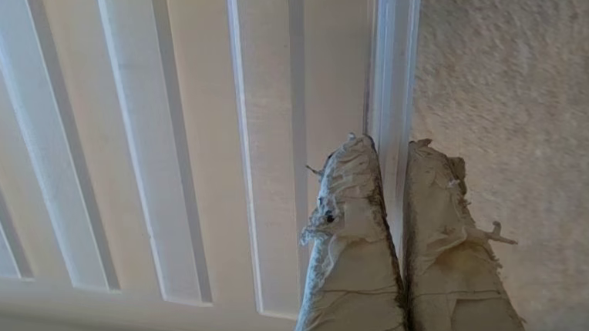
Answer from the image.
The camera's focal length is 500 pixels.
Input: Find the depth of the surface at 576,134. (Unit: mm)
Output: The camera is 266 mm from the surface at 576,134.
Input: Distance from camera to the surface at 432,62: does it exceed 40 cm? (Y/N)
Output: N
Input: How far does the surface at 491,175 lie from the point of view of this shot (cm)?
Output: That's 29.9 cm.
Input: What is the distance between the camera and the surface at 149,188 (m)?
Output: 0.224 m, roughly.
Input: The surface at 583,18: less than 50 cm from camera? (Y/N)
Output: Y
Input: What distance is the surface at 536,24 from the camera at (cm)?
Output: Its depth is about 24.2 cm.
